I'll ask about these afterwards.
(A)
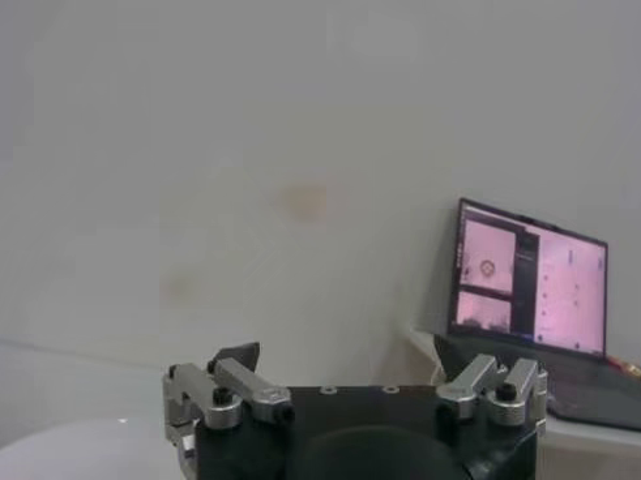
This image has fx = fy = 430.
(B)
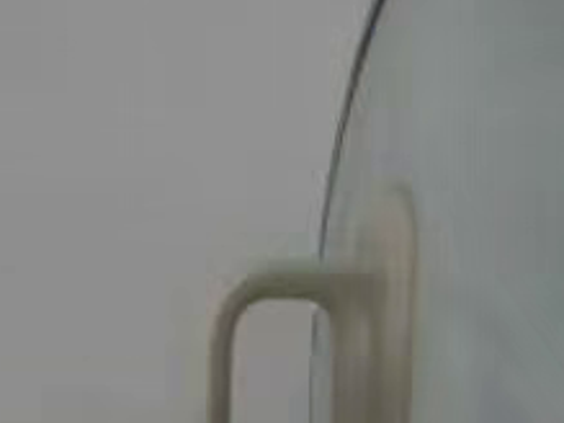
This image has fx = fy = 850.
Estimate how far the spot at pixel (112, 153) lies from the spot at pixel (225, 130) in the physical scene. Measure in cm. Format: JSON {"result_cm": 7.9}
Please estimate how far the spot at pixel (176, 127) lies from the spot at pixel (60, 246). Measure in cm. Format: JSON {"result_cm": 11.3}
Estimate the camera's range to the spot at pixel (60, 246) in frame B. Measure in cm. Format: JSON {"result_cm": 56.6}
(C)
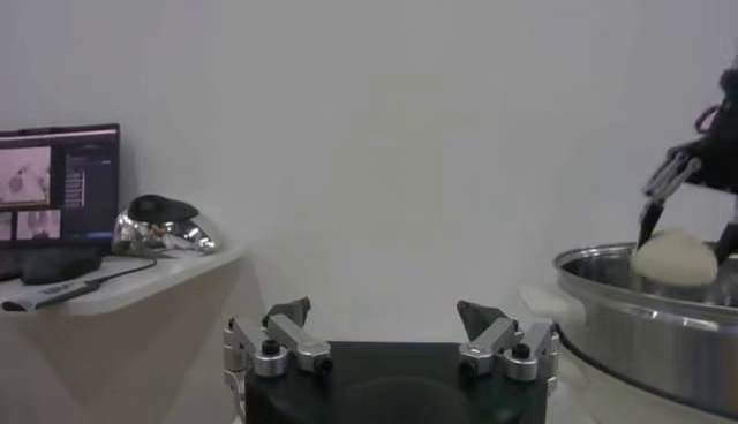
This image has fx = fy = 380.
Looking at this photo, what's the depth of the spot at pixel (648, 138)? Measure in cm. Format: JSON {"result_cm": 64.1}
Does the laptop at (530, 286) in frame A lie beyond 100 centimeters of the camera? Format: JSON {"result": false}
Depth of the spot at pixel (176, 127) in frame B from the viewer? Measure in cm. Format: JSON {"result_cm": 57.5}
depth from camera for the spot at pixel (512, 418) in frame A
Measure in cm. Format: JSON {"result_cm": 14.9}
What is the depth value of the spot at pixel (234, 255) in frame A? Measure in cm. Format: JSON {"result_cm": 72.9}
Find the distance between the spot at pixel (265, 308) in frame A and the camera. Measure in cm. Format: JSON {"result_cm": 74.9}
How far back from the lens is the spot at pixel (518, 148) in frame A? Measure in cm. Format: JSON {"result_cm": 84.4}
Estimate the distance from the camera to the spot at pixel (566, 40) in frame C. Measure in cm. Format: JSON {"result_cm": 64.6}
